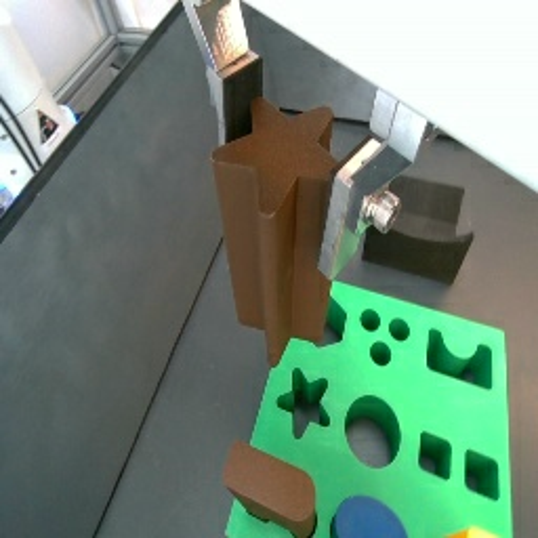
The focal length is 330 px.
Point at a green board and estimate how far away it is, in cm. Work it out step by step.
Location: (431, 381)
Edge pixels: (259, 410), (507, 410)
Apparent size = 507 - 259 = 248 px
Actual size ≈ 23.9 cm
Depth = focal length × actual size / apparent size = 330 × 23.9 / 248 = 31.8 cm
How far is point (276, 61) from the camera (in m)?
0.630
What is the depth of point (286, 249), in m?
0.132
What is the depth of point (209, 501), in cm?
35.4
